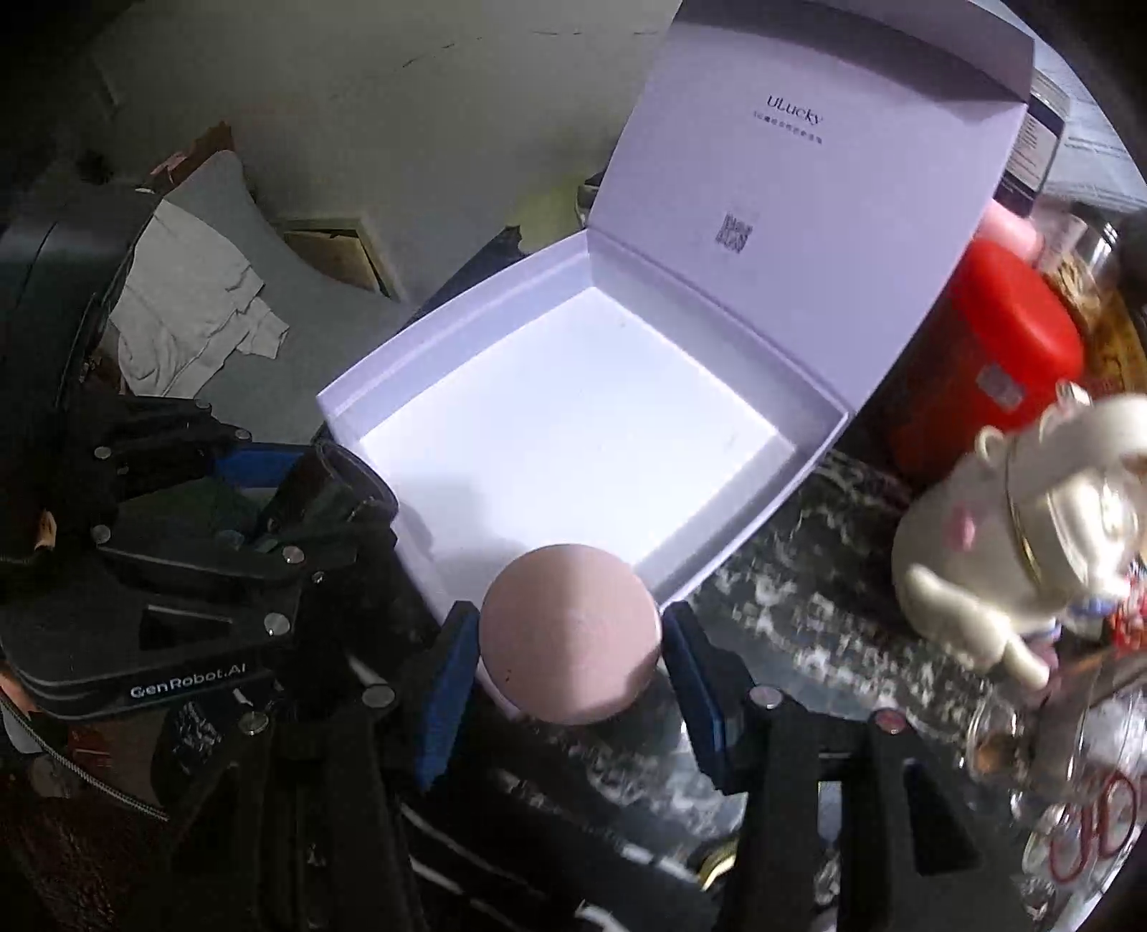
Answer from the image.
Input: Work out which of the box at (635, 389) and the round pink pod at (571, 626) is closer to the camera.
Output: the round pink pod
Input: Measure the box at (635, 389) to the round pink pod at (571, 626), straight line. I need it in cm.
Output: 20.6 centimetres
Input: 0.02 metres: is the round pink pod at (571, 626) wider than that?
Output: yes
